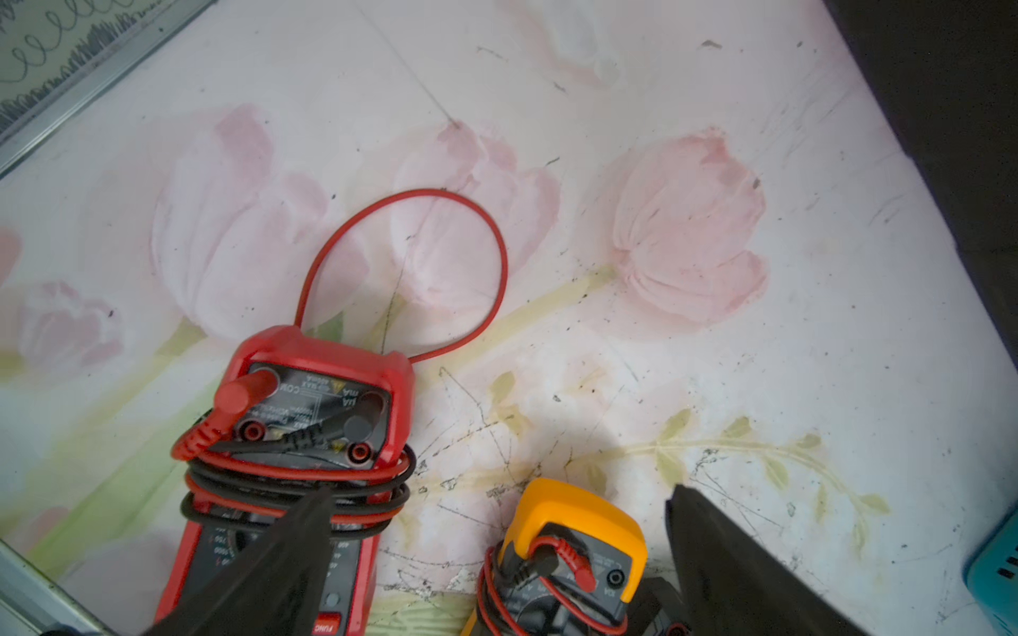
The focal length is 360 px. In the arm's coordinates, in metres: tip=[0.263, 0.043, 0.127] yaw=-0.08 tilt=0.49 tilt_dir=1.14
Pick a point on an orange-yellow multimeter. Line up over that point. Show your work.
Orange-yellow multimeter: at (563, 568)
Where the gripper would land: (468, 400)
Gap right in the picture ≈ 0.043 m
Gap up in the picture ≈ -0.069 m
Picture right, in the arm's axes = (cos(yaw), sin(yaw)) = (cos(-0.08), sin(-0.08)) = (0.997, -0.080)
Picture up, in the arm's axes = (-sin(yaw), cos(yaw)) = (0.080, 0.997)
Move = gap right · picture right + gap up · picture up = 0.043 · (0.997, -0.080) + (-0.069) · (0.080, 0.997) = (0.037, -0.072) m
New position = tip + move = (0.263, 0.043) + (0.037, -0.072) = (0.300, -0.029) m
Distance to move = √(0.037² + (-0.072)²) = 0.081 m
Lined up before moving (within 0.02 m)? 0.081 ≥ 0.02, so no
